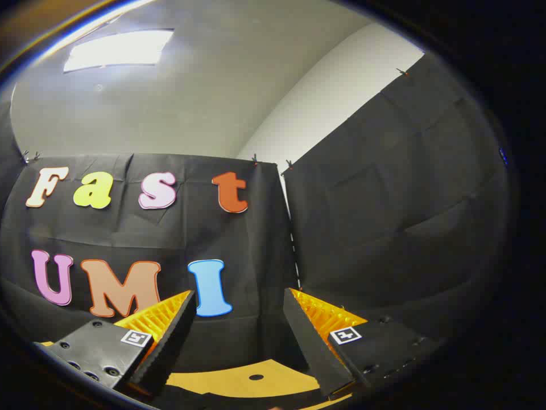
closer to camera (the spot at 240,196 vs the spot at 267,342)	spot at 267,342
depth reading for the spot at 259,85 (inches)	65.0
the spot at 142,180 depth (inches)	30.1
